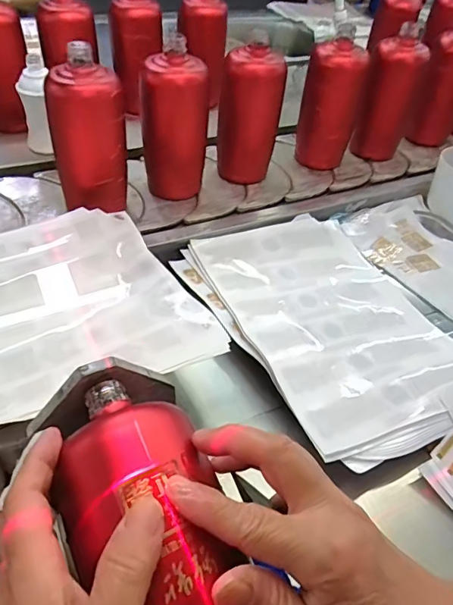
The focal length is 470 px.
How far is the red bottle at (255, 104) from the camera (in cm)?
65.4
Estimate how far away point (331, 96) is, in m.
0.679
